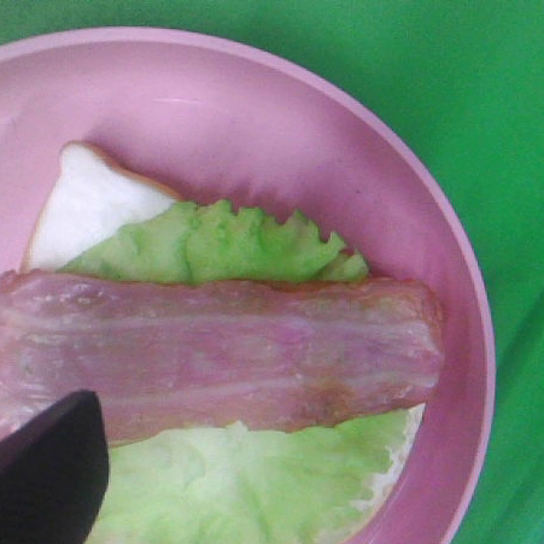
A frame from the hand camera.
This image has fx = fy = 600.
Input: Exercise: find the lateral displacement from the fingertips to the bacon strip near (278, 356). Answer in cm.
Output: Left 1.2 centimeters.
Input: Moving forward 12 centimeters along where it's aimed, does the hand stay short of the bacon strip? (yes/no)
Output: No.
